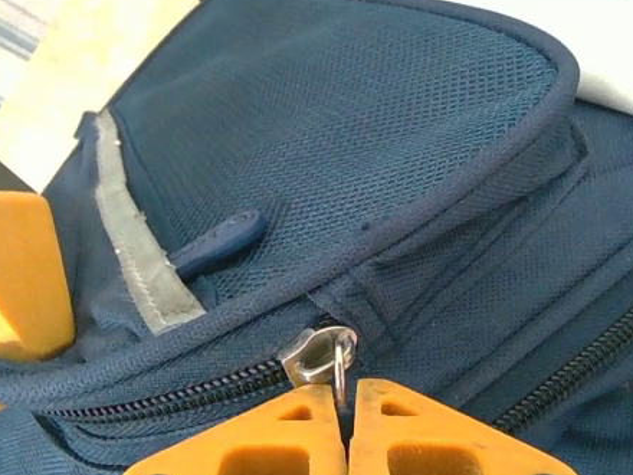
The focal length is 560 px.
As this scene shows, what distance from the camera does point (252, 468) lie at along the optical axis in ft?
0.246

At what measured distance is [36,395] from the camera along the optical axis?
0.107 metres

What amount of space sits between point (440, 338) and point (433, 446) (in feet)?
0.158

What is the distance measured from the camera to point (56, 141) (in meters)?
0.522

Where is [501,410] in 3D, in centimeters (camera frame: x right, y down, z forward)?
(4.3, 4.0, 12.9)

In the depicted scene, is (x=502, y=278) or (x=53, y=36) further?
(x=53, y=36)

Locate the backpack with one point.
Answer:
(369, 108)

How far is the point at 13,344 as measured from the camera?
0.387ft

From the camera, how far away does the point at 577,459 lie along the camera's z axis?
5.74 inches

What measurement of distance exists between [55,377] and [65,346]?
0.071ft

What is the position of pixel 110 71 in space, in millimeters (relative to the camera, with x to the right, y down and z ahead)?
(-183, -148, 504)

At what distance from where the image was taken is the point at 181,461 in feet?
0.228

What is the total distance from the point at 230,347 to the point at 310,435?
0.095ft

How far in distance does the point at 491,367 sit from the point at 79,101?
0.495 m

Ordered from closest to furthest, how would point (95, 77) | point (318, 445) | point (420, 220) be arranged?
point (318, 445), point (420, 220), point (95, 77)

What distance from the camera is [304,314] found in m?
0.098

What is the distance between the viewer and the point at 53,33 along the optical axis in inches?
23.65

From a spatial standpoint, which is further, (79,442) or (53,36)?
(53,36)
